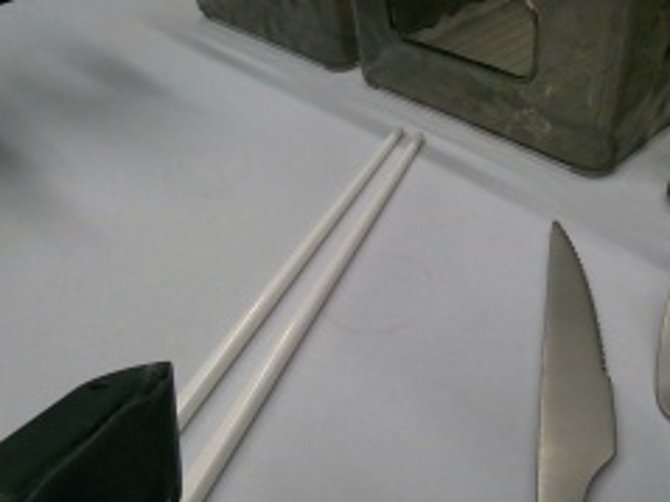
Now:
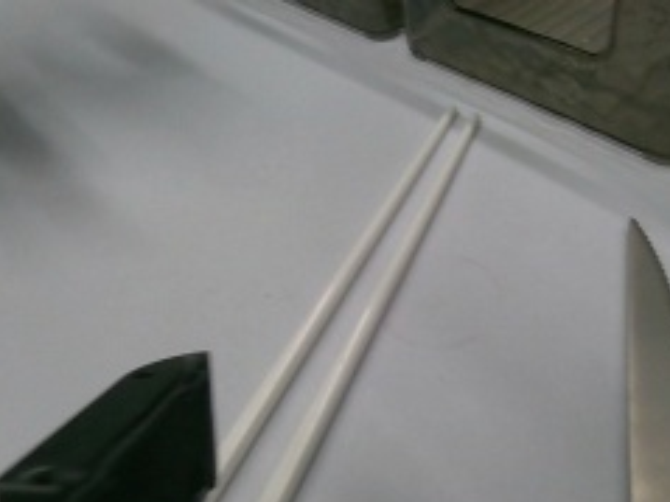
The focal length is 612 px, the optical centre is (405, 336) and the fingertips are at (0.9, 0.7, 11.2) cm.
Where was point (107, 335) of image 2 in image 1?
[61, 324]
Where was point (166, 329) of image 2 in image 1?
[118, 320]
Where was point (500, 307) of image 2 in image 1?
[431, 297]
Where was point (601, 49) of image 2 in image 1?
[526, 73]
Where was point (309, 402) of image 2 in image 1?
[246, 381]
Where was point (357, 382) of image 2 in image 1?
[293, 364]
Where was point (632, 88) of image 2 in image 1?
[556, 108]
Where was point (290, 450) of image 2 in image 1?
[225, 423]
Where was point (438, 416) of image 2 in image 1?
[366, 392]
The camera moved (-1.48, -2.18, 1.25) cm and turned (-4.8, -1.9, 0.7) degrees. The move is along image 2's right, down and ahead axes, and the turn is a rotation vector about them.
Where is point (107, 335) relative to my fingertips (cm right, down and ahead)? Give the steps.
Same point in image 1: (61, 324)
Lens distortion: small
Without the rotation = (61, 324) rotated by (4.8, 1.9, -0.7) degrees = (85, 277)
Parallax in y = 277 − 335 = -58 px
Pixels from centre = 277 − 336 = -59 px
Depth = (focal length × move down − pixels from centre × move ahead) / parallax = (612 × (-2.18) − (-59) × 1.25) / (-58) = (-1334.16 − (-73.75)) / (-58) = -1260.41 / (-58) = 21.7 cm
Right of the camera = (x − centre x) × depth / focal length = (107 − 405) × 21.7 / 612 = -10.6 cm
Down from the camera = (y − centre y) × depth / focal length = (335 − 336) × 21.7 / 612 = 0.0 cm
From the fingertips = (right, down, depth) − fingertips = (-10.6, 0.0, 21.7) − (0.9, 0.7, 11.2) = (-11.5, -0.7, 10.5) cm
Would the fingertips close on that exact spot? no
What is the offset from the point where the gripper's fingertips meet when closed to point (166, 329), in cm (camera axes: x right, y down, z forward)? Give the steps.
Same point in image 1: (118, 320)
Lens distortion: small
Without the rotation = (118, 320) rotated by (4.8, 1.9, -0.7) degrees = (140, 272)
Parallax in y = 272 − 329 = -57 px
Pixels from centre = 272 − 336 = -64 px
Depth = (focal length × move down − pixels from centre × move ahead) / parallax = (612 × (-2.18) − (-64) × 1.25) / (-57) = (-1334.16 − (-80)) / (-57) = -1254.16 / (-57) = 22.0 cm
Right of the camera = (x − centre x) × depth / focal length = (166 − 405) × 22.0 / 612 = -8.6 cm
Down from the camera = (y − centre y) × depth / focal length = (329 − 336) × 22.0 / 612 = -0.3 cm
From the fingertips = (right, down, depth) − fingertips = (-8.6, -0.3, 22.0) − (0.9, 0.7, 11.2) = (-9.5, -1.0, 10.8) cm
Would the fingertips close on that exact spot? no
